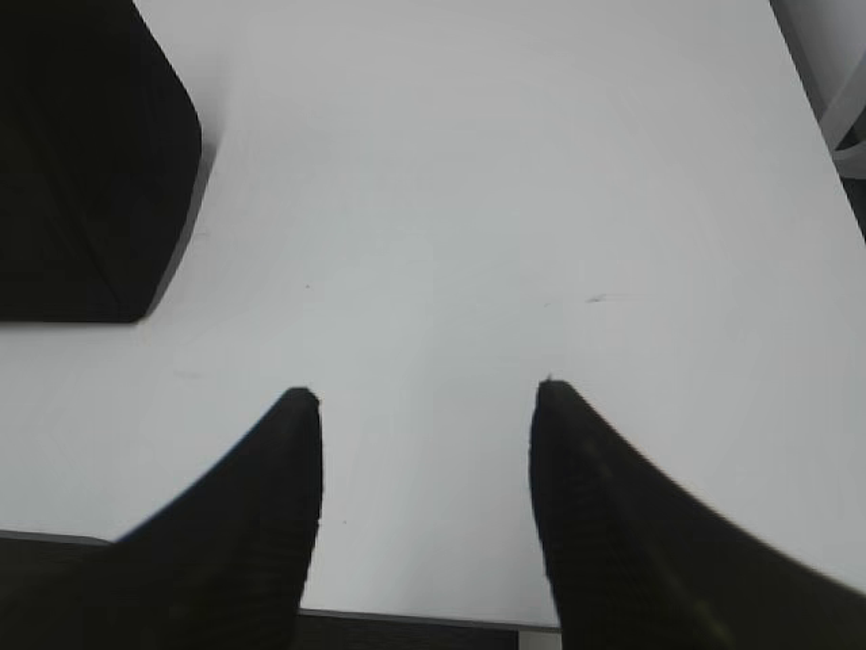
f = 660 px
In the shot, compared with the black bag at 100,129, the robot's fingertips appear lower.
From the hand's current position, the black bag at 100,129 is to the left.
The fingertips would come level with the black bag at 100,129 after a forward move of 23.5 cm.
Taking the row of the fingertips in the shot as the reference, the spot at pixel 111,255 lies above it.
